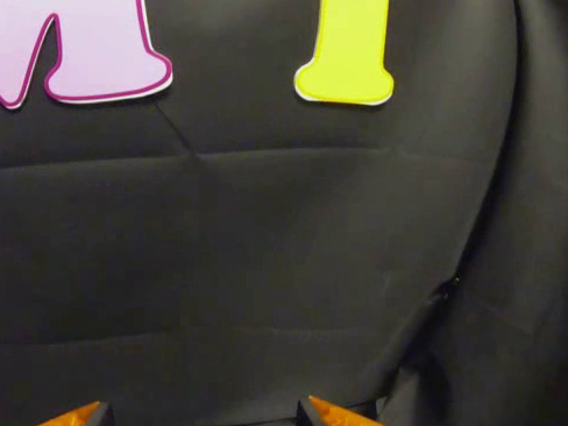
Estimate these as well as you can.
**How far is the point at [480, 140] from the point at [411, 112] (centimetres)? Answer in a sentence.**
The distance separating the point at [480, 140] and the point at [411, 112] is roughly 17.9 cm.

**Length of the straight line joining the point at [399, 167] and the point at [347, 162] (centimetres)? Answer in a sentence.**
From the point at [399, 167] to the point at [347, 162] it is 10.1 cm.

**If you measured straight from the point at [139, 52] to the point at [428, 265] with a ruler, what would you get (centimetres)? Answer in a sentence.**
The point at [139, 52] and the point at [428, 265] are 65.6 cm apart.

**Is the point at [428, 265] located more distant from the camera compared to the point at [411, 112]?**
yes

